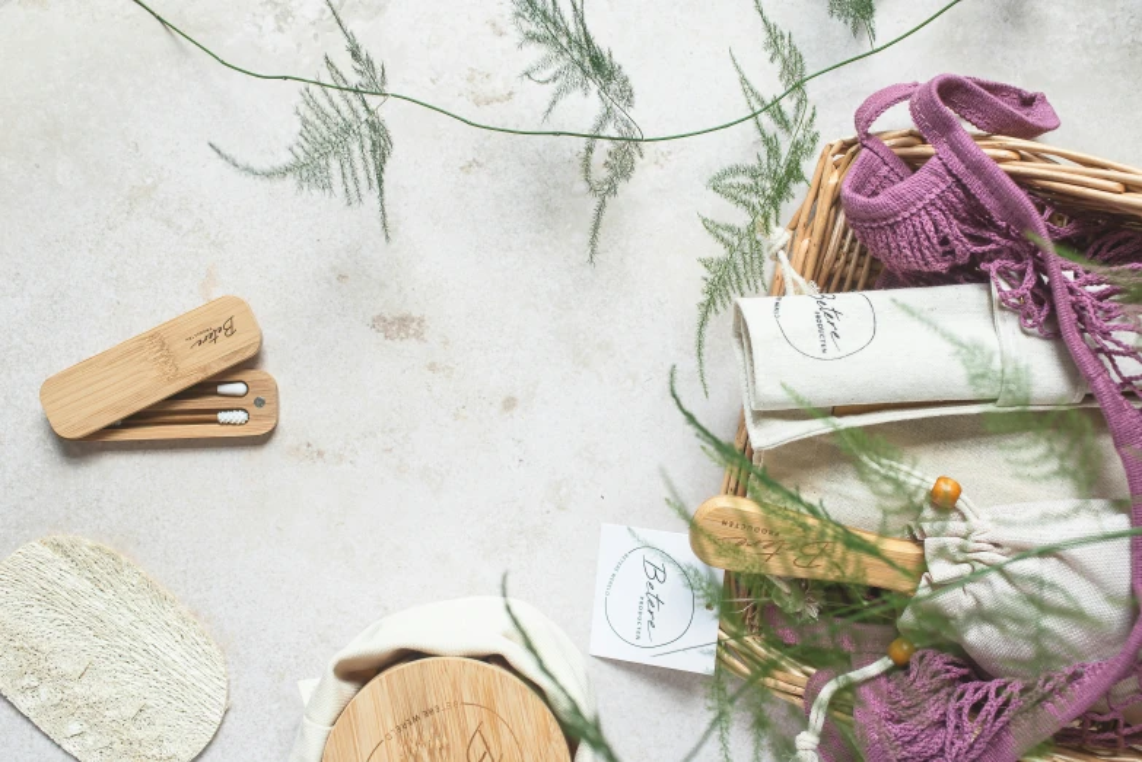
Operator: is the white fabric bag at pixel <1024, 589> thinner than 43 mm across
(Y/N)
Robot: N
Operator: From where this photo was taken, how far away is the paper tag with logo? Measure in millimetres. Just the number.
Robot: 666
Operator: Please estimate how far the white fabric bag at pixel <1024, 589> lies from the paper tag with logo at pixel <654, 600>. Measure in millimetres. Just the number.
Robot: 168
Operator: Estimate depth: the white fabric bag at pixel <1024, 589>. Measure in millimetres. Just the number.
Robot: 586
